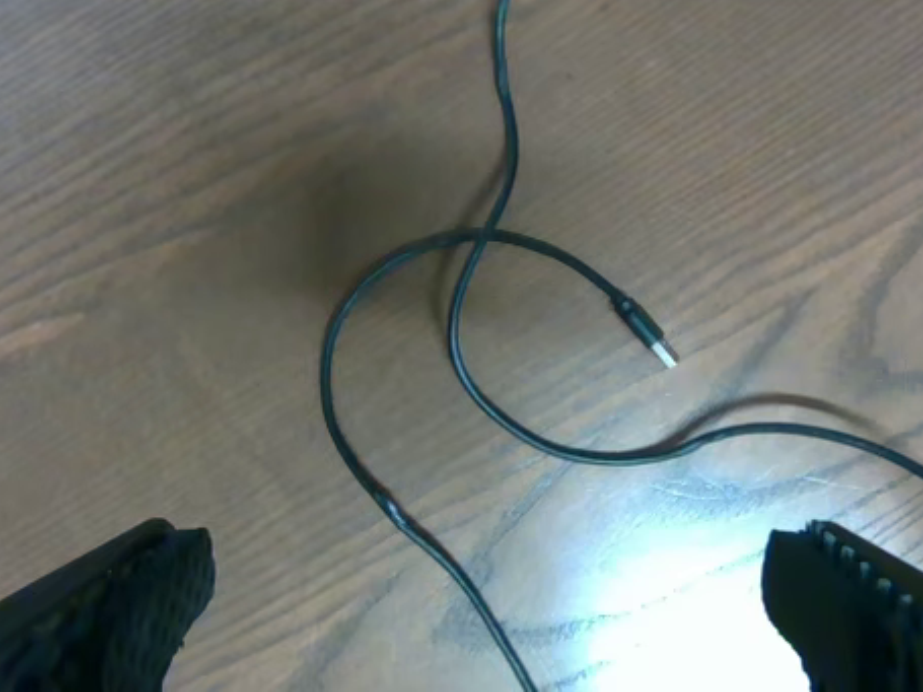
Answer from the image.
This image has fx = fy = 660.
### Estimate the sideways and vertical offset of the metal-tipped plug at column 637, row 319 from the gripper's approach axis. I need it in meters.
The gripper should go 0.066 m right and 0.054 m down.

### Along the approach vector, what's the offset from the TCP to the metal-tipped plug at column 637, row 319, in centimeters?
Roughly 19.6 cm.

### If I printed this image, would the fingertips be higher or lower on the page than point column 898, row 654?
The fingertips are higher in the image.

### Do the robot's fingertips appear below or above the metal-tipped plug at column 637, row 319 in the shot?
The robot's fingertips appear below the metal-tipped plug at column 637, row 319 in the shot.

